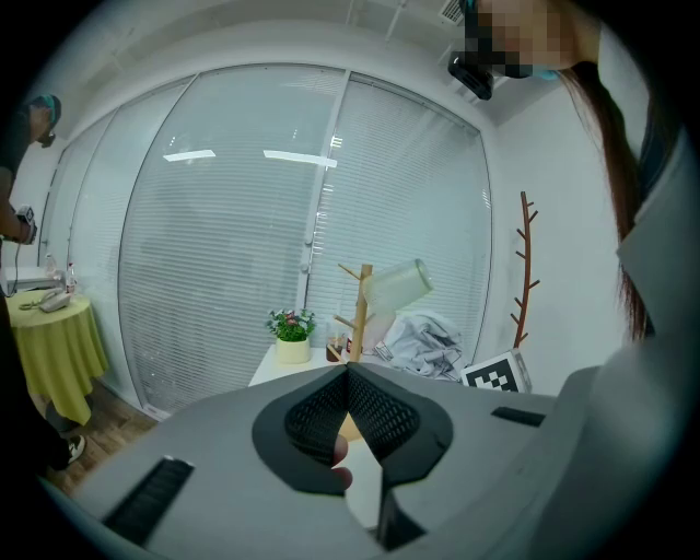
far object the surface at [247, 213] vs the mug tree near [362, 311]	surface at [247, 213]
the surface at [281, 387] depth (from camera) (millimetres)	72
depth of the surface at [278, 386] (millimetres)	73
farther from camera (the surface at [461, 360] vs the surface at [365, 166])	surface at [365, 166]
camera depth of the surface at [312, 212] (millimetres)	631
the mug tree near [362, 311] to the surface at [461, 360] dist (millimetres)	419
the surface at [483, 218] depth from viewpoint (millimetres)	863
